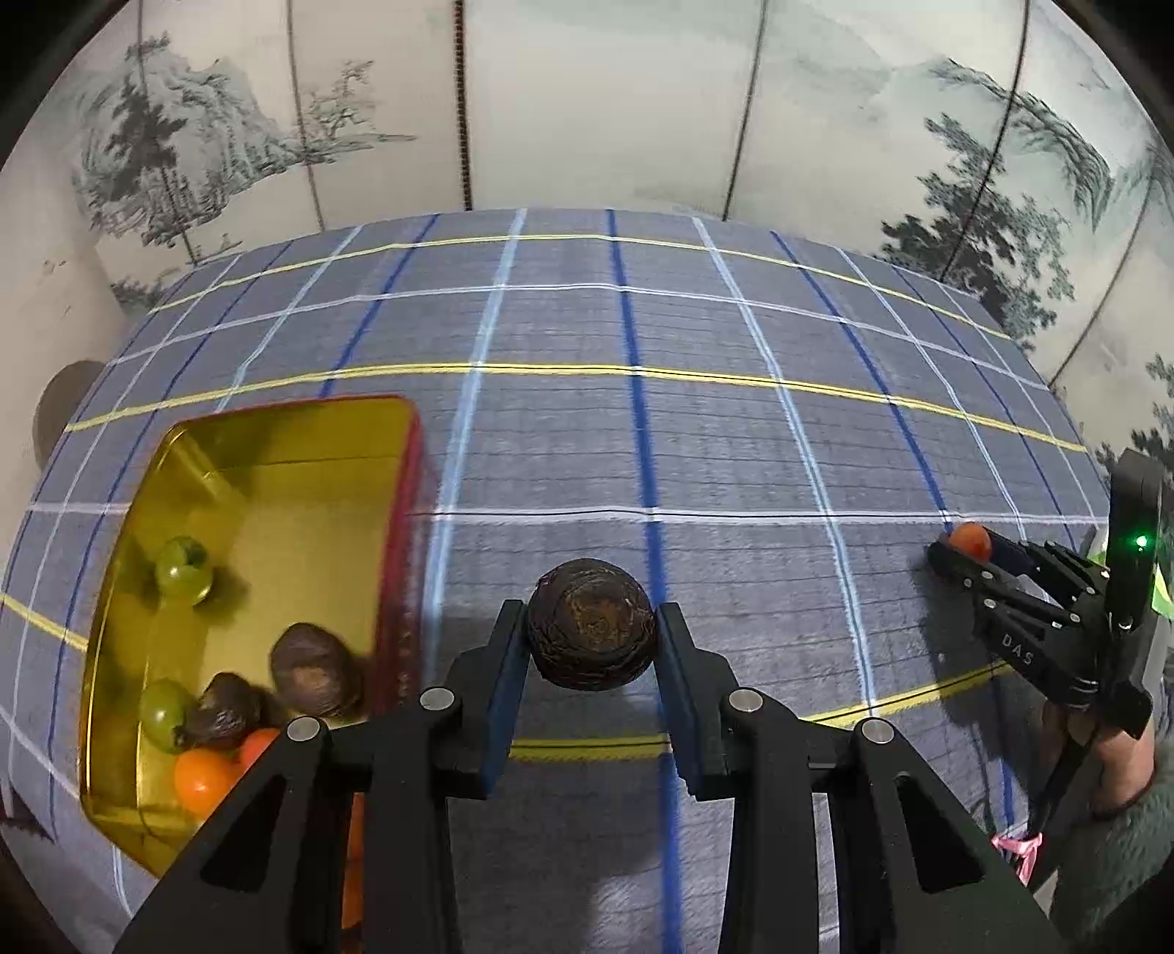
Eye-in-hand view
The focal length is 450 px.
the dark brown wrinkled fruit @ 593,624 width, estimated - 0.031 m
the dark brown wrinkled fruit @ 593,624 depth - 0.103 m
